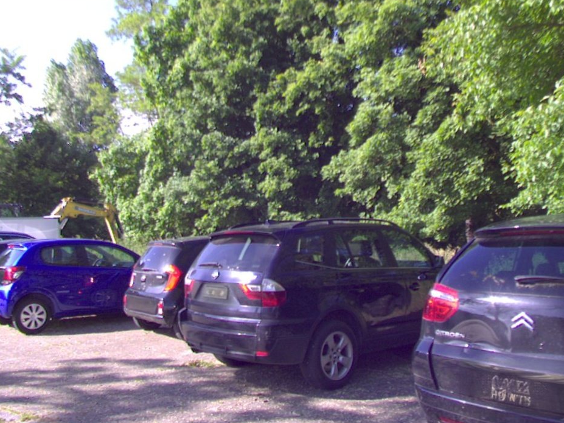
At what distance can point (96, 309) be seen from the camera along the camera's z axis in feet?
32.7

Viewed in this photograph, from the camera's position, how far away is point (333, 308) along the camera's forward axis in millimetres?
5770

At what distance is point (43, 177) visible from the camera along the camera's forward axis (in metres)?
40.9

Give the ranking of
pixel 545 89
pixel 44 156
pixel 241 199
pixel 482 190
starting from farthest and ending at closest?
pixel 44 156
pixel 241 199
pixel 482 190
pixel 545 89

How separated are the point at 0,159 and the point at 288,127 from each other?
76.2 feet

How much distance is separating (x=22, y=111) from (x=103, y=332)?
3944cm

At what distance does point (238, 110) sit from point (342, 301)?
2639cm

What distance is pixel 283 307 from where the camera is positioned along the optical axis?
561 cm

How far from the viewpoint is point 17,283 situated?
9252mm

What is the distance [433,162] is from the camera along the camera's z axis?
17858mm

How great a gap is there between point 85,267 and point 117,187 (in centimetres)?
2486

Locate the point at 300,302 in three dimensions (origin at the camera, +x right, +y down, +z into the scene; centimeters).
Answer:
(17, 82, 564)

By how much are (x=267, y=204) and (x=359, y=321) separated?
23.6 m

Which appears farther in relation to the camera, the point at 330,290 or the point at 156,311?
the point at 156,311

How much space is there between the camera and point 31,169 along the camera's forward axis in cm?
4275

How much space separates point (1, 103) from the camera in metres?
44.3

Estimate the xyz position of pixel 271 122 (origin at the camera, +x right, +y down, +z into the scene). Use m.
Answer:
(-0.46, -3.65, 25.68)

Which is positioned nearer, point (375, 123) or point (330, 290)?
point (330, 290)

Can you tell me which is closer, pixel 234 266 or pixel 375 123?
pixel 234 266

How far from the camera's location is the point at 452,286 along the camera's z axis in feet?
13.2

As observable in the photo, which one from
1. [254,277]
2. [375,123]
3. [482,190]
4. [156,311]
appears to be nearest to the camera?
[254,277]

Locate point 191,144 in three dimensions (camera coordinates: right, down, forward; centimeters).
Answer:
(-397, -285, 2667)

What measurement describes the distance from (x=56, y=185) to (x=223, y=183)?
75.0ft
